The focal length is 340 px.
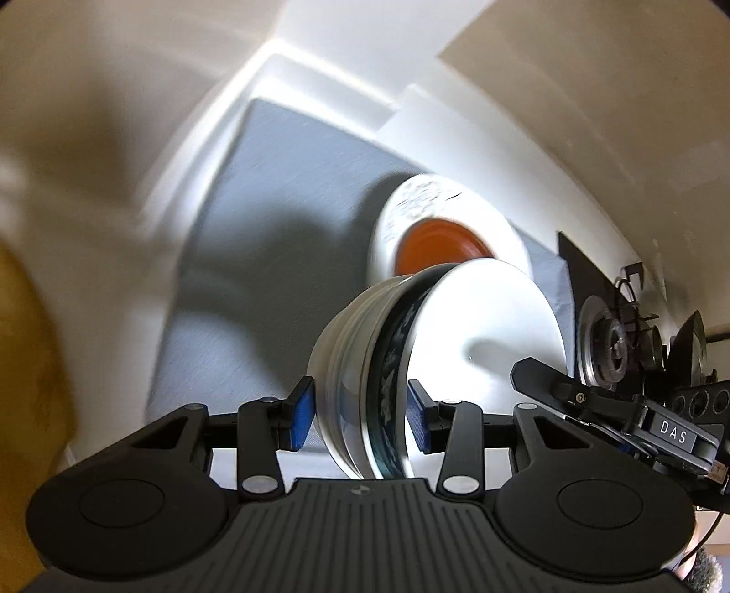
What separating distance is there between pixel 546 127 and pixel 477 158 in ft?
0.449

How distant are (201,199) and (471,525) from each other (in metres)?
0.273

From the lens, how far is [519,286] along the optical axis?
0.155 m

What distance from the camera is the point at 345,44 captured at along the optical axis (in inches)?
9.70

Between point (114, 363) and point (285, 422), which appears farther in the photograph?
point (114, 363)

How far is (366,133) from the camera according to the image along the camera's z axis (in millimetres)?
339

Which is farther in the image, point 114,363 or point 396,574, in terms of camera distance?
point 114,363

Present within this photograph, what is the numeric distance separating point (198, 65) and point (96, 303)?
23.6 cm

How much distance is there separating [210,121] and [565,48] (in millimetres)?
420

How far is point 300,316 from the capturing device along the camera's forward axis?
0.270 m

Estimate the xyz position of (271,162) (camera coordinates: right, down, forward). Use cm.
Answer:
(-7.9, -12.6, 27.3)

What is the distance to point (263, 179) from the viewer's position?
0.878 feet

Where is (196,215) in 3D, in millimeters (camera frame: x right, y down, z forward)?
(-129, -71, 240)

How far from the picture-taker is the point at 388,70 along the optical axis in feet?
0.887

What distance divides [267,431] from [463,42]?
0.471 meters

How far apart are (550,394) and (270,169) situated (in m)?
0.269

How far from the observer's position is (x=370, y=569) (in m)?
0.039

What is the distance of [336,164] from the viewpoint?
30.6cm

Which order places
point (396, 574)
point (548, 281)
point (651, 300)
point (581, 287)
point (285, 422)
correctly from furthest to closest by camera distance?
point (651, 300)
point (581, 287)
point (548, 281)
point (285, 422)
point (396, 574)

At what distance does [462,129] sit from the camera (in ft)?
1.428

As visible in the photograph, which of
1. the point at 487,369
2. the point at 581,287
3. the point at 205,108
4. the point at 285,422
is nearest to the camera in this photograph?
the point at 285,422

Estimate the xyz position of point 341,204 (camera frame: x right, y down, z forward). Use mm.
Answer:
(-19, -94, 304)
